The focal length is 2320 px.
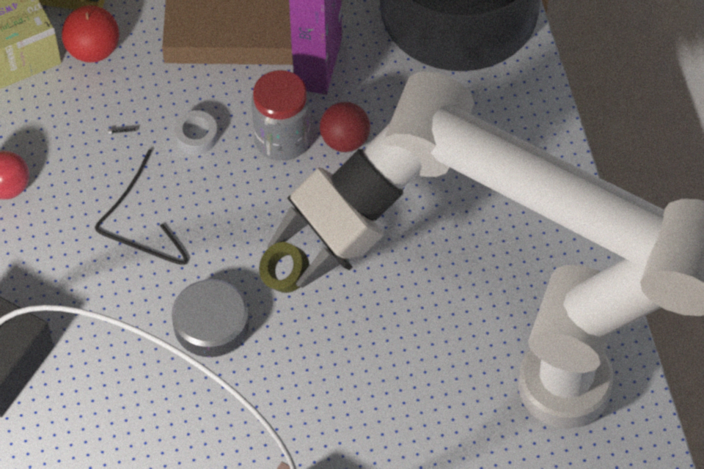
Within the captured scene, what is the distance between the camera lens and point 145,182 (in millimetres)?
2702

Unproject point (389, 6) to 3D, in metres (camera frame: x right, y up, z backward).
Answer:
(0.044, 0.271, -2.749)

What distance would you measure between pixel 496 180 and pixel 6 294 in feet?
1.972

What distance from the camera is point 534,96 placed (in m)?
2.759

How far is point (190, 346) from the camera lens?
257.2cm

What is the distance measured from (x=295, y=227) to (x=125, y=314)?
224mm

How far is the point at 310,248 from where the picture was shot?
8.714 ft

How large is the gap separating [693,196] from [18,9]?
2.910 feet

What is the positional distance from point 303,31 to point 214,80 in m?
0.168

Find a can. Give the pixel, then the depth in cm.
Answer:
(210, 318), 257.2 cm

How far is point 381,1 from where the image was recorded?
2782mm

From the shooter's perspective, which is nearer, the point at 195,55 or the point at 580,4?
the point at 195,55

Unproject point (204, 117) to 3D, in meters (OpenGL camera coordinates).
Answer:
(-0.173, 0.137, -2.725)

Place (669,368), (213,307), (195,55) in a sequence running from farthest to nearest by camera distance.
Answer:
(669,368)
(195,55)
(213,307)

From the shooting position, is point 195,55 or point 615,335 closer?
point 615,335

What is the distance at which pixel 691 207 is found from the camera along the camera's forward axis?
223.0 cm

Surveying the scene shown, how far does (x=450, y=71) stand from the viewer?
9.114ft

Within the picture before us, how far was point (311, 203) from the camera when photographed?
2.527 meters
